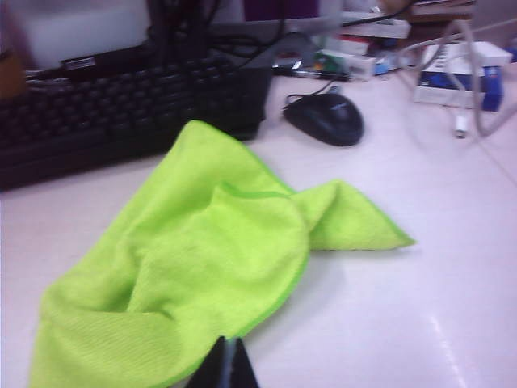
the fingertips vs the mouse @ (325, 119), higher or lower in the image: lower
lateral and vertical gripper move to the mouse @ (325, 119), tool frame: 7.0cm right; 3.9cm down
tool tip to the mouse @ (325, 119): 32.7cm
